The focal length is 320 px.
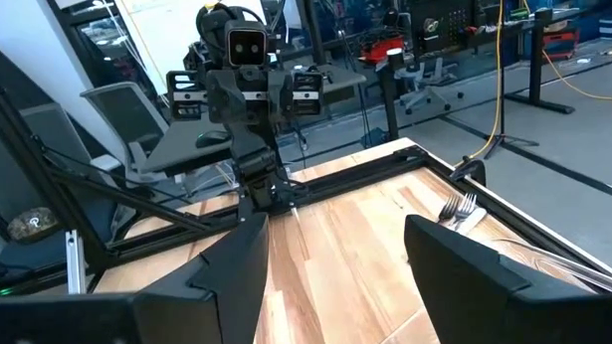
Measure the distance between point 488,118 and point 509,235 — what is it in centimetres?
283.9

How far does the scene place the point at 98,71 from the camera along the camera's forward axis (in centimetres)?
323.1

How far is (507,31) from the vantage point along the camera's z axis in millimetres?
2265

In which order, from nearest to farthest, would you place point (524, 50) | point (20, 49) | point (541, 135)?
1. point (541, 135)
2. point (20, 49)
3. point (524, 50)

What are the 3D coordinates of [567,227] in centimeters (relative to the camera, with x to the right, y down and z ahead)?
(129.3, 27.4, 154.4)

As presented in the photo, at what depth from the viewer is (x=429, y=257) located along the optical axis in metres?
0.087

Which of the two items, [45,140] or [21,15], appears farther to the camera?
[21,15]

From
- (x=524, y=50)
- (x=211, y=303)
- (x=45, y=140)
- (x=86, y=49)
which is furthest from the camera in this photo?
(x=524, y=50)

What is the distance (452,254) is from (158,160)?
1.131 meters

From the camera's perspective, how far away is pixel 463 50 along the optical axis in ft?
7.157

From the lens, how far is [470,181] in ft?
1.957

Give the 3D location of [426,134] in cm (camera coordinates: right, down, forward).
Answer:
(111.0, -34.4, 294.0)

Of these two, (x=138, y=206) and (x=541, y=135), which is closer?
(x=138, y=206)

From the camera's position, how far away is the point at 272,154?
0.646 m

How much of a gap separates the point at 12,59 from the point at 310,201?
3.252 metres

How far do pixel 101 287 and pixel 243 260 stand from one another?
704 millimetres

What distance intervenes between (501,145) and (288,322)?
2514 mm

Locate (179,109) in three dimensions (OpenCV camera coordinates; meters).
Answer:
(-0.150, -0.074, 0.386)

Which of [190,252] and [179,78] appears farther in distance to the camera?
[190,252]

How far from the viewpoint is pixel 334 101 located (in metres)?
1.060

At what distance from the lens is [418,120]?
3259mm

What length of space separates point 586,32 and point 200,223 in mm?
5021

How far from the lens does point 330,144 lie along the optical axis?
3.216m
